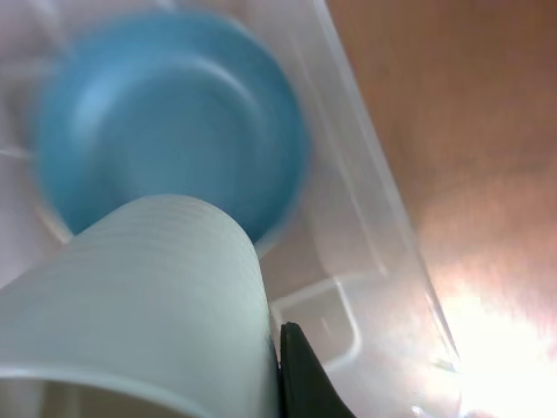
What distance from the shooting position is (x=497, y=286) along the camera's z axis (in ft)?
1.356

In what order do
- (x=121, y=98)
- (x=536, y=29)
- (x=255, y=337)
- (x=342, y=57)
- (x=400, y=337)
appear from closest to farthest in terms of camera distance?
(x=255, y=337) < (x=121, y=98) < (x=400, y=337) < (x=342, y=57) < (x=536, y=29)

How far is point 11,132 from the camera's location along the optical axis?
339 millimetres

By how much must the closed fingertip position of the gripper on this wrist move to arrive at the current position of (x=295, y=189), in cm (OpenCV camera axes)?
(1.5, -5.0, 22.8)

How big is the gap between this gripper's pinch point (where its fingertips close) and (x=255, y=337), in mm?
15

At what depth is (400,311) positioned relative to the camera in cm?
38.7

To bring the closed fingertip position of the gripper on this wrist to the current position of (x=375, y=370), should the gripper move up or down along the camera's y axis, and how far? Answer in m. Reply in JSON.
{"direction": "down", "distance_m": 0.127}

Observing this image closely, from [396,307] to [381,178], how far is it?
13.5cm

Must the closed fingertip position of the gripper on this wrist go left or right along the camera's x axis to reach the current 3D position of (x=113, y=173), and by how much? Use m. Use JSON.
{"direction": "left", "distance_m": 0.142}

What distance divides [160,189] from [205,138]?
6.1 cm

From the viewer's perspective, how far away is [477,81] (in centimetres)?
44.7

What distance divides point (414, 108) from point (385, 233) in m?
0.148

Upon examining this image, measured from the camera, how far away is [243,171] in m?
0.342

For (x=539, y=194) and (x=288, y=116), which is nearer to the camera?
(x=288, y=116)

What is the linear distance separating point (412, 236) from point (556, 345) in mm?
210

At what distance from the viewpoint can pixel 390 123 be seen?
16.36 inches

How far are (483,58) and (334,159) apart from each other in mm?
236

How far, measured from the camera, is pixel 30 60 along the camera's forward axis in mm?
351

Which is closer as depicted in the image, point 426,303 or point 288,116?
point 288,116

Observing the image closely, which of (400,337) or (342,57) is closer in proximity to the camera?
(400,337)

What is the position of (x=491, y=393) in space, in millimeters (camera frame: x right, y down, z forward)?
(225, 194, 394)

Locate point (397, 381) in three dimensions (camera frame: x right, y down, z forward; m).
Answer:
(0.119, 0.173, 0.376)

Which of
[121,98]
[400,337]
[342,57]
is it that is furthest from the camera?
[342,57]

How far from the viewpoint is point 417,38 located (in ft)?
1.440

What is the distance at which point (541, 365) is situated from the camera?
41.0 cm

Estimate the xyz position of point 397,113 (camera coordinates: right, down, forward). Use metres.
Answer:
(0.132, -0.107, 0.419)

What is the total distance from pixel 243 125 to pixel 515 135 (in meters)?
0.333
